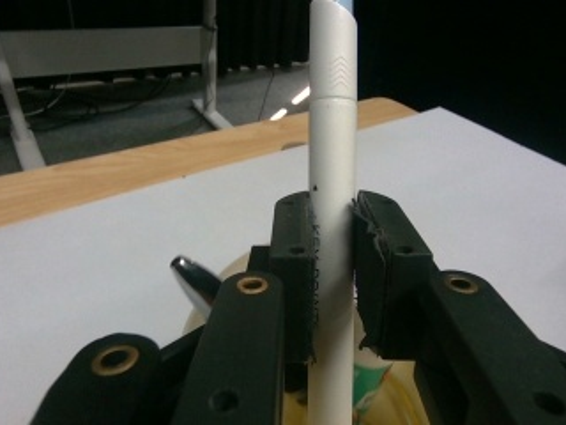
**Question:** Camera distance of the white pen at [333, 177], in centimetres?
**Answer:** About 9.7cm

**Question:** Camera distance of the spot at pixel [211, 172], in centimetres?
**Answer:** About 34.5cm

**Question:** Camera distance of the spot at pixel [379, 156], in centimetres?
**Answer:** About 41.0cm

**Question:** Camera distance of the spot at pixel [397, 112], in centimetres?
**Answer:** About 56.9cm

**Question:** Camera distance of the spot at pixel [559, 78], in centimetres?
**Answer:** About 74.6cm

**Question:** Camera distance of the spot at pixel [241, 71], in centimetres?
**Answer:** About 245.3cm

